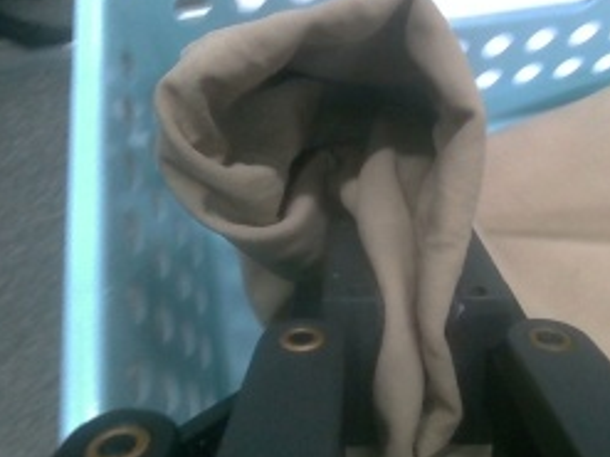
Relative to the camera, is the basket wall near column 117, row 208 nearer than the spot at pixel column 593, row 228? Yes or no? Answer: Yes.
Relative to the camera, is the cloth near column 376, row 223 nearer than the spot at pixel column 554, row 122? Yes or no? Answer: Yes.
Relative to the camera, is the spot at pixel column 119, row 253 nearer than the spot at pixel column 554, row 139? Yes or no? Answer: Yes.
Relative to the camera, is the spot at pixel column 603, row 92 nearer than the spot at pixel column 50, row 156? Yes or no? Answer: Yes.
